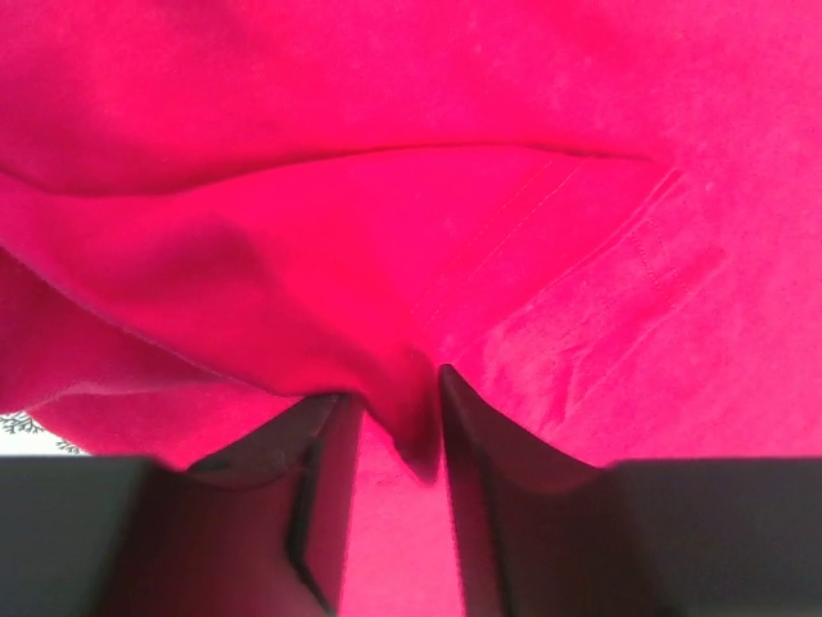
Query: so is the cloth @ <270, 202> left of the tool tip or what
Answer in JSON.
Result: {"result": true}
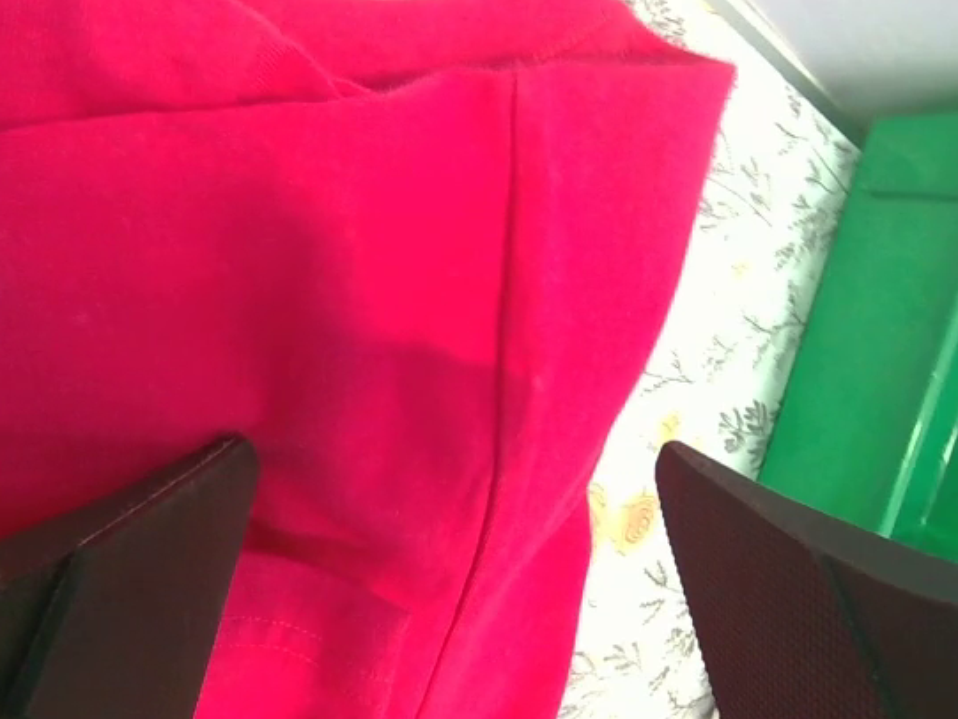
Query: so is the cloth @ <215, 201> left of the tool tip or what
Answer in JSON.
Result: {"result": true}
